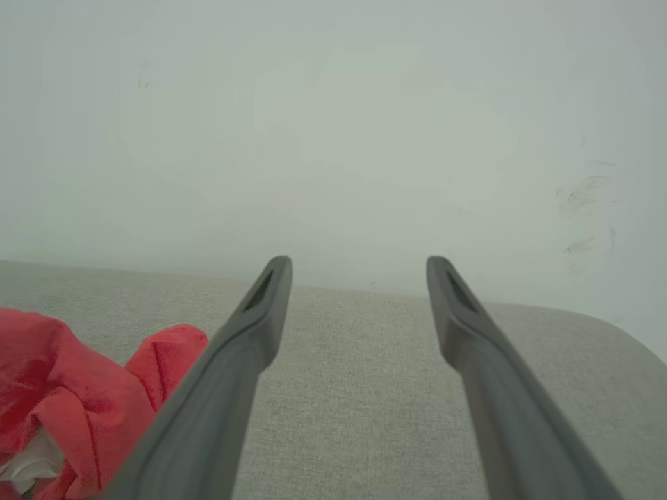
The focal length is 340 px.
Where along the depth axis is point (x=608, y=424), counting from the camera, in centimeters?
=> 25.7 cm
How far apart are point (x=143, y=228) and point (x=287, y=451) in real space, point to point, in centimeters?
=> 58.7 cm
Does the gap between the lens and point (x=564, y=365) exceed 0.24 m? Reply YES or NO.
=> YES
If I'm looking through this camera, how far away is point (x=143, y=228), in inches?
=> 26.6 in
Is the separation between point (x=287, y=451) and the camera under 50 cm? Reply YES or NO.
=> YES
